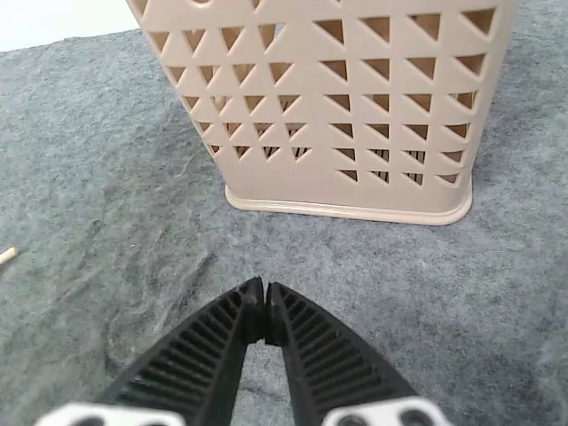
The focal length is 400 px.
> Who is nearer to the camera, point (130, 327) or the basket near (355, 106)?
basket near (355, 106)
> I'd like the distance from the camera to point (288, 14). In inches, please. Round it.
5
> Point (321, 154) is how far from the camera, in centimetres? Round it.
19
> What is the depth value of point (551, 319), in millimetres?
171
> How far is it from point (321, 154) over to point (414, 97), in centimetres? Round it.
5
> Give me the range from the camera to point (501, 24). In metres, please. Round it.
0.13
